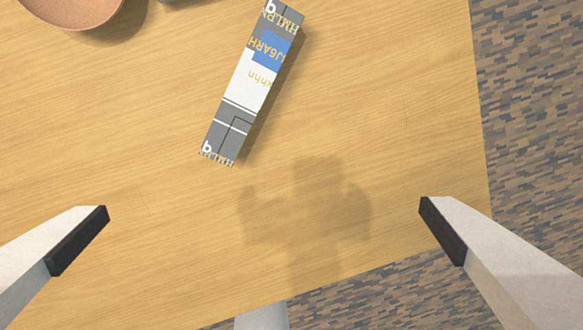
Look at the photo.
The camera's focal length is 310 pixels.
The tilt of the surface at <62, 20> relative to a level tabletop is 62 deg.
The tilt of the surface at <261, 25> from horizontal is 0 deg.
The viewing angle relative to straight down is 19 deg.
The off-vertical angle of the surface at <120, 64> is 90 deg.
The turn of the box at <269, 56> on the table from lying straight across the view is 62 deg.
